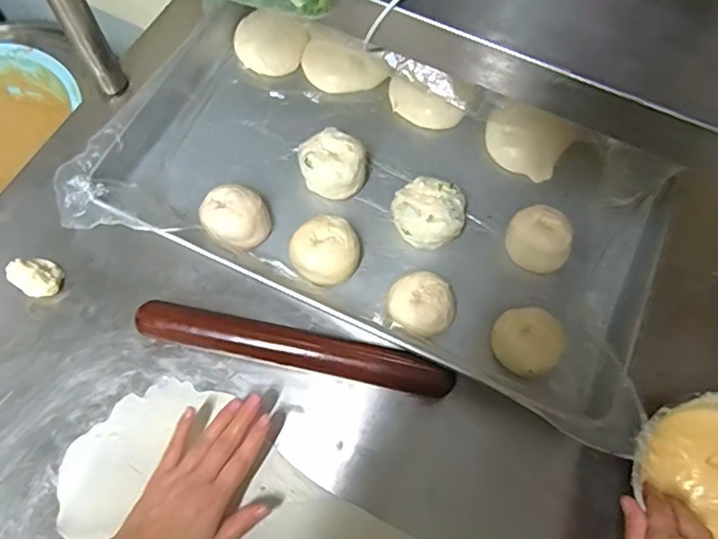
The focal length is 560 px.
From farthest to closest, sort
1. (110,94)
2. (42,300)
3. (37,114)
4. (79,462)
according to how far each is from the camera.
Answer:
(37,114) > (110,94) > (42,300) > (79,462)

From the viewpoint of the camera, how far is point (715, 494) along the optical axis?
1.664 ft

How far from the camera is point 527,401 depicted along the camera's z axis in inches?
20.35

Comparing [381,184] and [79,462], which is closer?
[79,462]

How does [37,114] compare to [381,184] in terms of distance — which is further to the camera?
[37,114]

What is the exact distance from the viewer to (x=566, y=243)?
60.7 centimetres

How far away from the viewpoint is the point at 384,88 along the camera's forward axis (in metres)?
0.719

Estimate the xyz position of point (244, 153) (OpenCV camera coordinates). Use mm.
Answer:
(-140, -142, 677)

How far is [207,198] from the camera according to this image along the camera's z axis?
0.611 metres

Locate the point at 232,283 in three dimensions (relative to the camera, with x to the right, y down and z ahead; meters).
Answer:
(-0.141, 0.015, 0.613)

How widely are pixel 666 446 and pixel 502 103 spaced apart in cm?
41.7

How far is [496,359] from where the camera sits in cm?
57.7

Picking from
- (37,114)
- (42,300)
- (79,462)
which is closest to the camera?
(79,462)

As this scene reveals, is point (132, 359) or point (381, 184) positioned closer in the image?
point (132, 359)

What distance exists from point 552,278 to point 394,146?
0.249 meters

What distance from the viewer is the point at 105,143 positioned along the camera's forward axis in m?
0.622

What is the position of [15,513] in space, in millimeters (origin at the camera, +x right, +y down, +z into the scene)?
(-322, 229, 517)

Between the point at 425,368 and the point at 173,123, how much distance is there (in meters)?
0.420

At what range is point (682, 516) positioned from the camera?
0.465 meters

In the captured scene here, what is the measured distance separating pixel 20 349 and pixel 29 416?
74 millimetres

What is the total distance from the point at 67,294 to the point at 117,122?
204mm

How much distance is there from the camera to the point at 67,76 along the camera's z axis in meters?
1.110

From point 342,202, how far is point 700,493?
0.458 metres
